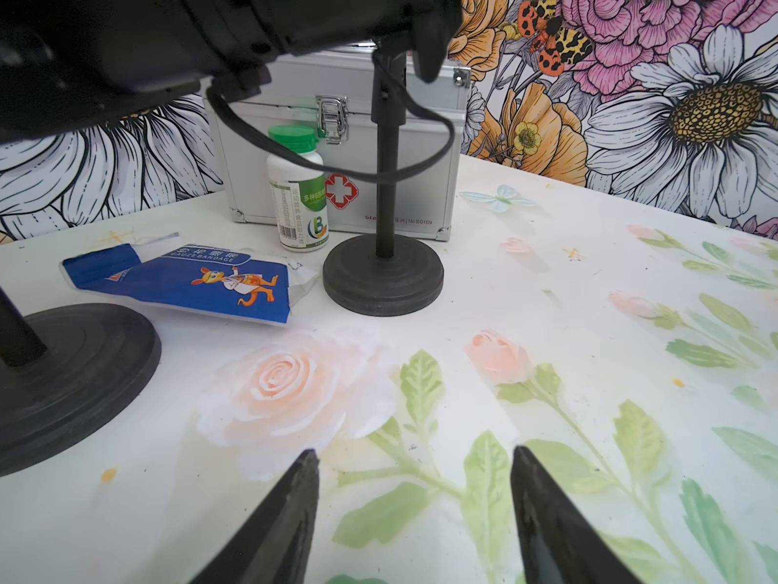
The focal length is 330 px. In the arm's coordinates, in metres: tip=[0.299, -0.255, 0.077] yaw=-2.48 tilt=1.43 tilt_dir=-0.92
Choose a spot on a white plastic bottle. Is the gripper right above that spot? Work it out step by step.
White plastic bottle: at (297, 185)
Where the gripper would land: (403, 572)
Error right in the image ≈ -0.113 m
Error up in the image ≈ 0.250 m
Image right, in the arm's axes = (cos(yaw), sin(yaw)) = (cos(-2.48), sin(-2.48)) = (-0.789, -0.614)
Image up, in the arm's axes = (-sin(yaw), cos(yaw)) = (0.614, -0.789)
Move = error right × image right + error up × image up = -0.113 × (-0.789, -0.614) + 0.250 × (0.614, -0.789) = (0.243, -0.128) m
Goal = tip + move = (0.299, -0.255) + (0.243, -0.128) = (0.542, -0.383) m
Distance to move = √(0.243² + (-0.128)²) = 0.275 m
Lined up (within 0.02 m)? 0.275 ≥ 0.02, so no
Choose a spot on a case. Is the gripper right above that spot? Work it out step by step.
Case: at (317, 94)
Where the gripper would land: (403, 572)
Error right in the image ≈ -0.101 m
Error up in the image ≈ 0.298 m
Image right, in the arm's axes = (cos(yaw), sin(yaw)) = (cos(-2.48), sin(-2.48)) = (-0.789, -0.614)
Image up, in the arm's axes = (-sin(yaw), cos(yaw)) = (0.614, -0.789)
Move = error right × image right + error up × image up = -0.101 × (-0.789, -0.614) + 0.298 × (0.614, -0.789) = (0.263, -0.173) m
Goal = tip + move = (0.299, -0.255) + (0.263, -0.173) = (0.562, -0.428) m
Distance to move = √(0.263² + (-0.173)²) = 0.315 m
Lined up (within 0.02 m)? 0.315 ≥ 0.02, so no
